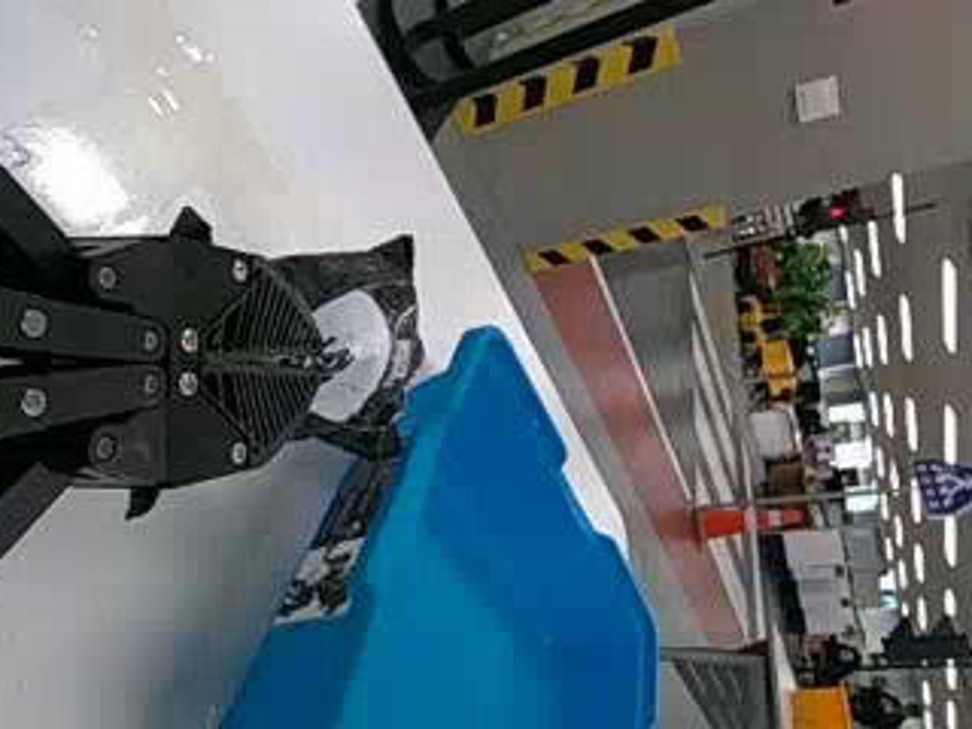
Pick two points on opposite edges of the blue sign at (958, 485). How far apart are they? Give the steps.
Physical span ≈ 34.6 cm
Opposite edges: (958, 463), (958, 514)
Apparent span = 514 − 463 = 51 px
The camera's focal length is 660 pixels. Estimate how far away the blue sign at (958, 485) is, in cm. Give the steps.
Depth = focal length × physical span ÷ apparent span = 660 × 34.6 ÷ 51 = 447.8 cm
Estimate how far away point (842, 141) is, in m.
2.127
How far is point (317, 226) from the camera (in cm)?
34.1
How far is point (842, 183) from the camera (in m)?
2.206
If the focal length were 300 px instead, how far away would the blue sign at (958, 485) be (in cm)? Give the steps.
Depth = focal length × physical span ÷ apparent span = 300 × 34.6 ÷ 51 = 203.5 cm
